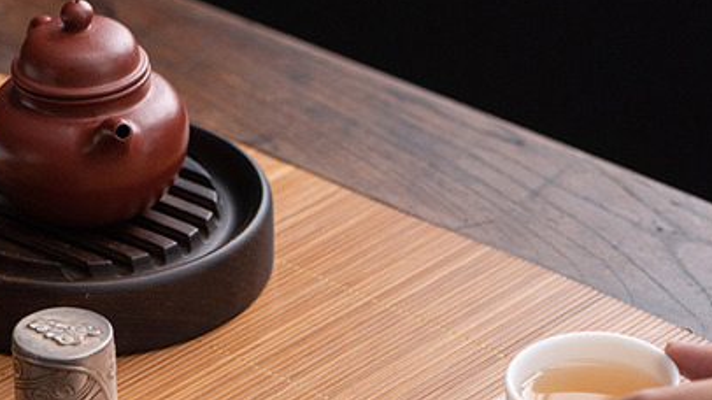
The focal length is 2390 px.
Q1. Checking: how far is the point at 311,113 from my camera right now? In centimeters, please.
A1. 119.5 cm

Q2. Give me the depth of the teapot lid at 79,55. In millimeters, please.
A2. 975 mm

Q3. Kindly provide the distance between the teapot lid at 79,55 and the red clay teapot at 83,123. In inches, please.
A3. 1.1 in

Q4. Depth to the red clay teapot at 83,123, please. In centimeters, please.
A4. 98.2 cm

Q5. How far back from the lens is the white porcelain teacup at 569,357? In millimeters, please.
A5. 912 mm

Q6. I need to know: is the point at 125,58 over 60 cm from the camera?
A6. yep

